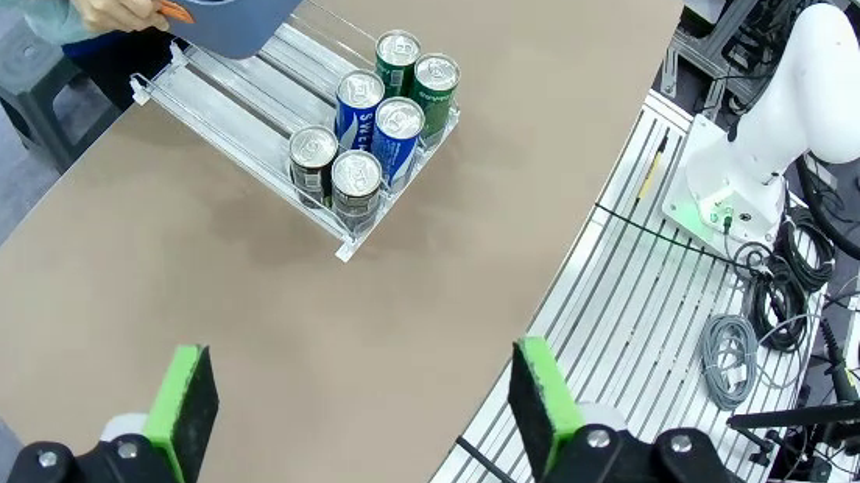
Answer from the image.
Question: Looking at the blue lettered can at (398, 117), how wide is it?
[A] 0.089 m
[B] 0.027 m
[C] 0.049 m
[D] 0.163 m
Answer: [C] 0.049 m

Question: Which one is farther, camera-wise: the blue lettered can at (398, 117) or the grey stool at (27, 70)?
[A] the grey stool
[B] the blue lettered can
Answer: [A] the grey stool

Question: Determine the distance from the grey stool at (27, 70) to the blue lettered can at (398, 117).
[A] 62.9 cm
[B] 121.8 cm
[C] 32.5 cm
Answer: [B] 121.8 cm

